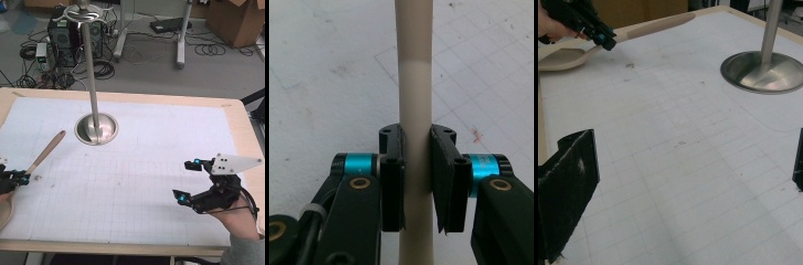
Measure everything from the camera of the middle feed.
pixel x=437, y=99 camera range (m): 0.178
pixel x=322, y=57 depth (m): 0.185
the pale handle near x=415, y=83 depth (from camera) (m): 0.095
pixel x=296, y=102/pixel x=311, y=243 farther from lens: pixel x=296, y=102
camera range to pixel x=424, y=176 (m): 0.097
pixel x=296, y=102 / the pale handle near x=415, y=83 distance (m): 0.103
closer: pixel x=338, y=205 or pixel x=467, y=44: pixel x=338, y=205
